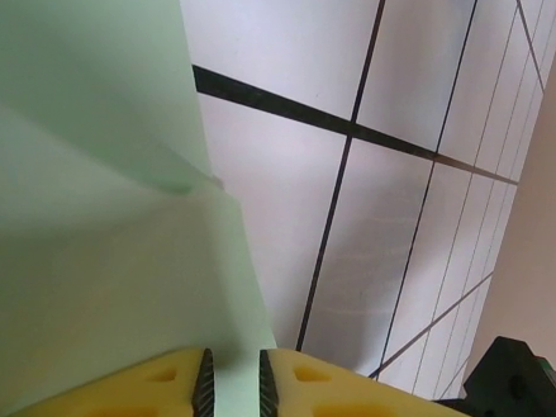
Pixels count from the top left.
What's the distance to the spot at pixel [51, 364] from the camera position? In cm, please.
about 6.9 centimetres

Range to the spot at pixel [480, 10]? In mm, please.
about 229 millimetres

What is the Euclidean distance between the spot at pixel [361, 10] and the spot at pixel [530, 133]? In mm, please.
about 483 millimetres

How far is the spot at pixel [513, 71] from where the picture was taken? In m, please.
about 0.348 metres

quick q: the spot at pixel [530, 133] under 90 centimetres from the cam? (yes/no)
yes

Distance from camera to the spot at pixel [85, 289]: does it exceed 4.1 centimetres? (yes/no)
yes

